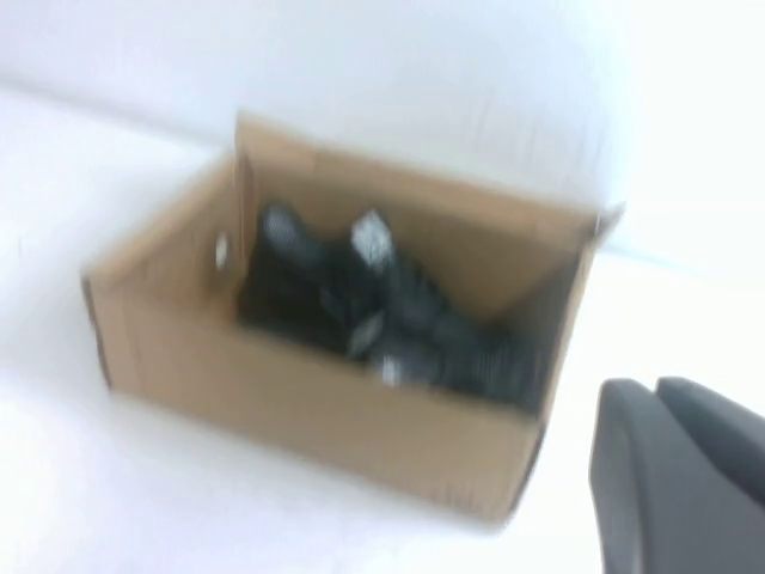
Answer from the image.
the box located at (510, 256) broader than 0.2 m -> yes
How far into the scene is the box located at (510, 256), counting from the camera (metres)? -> ~0.606 m
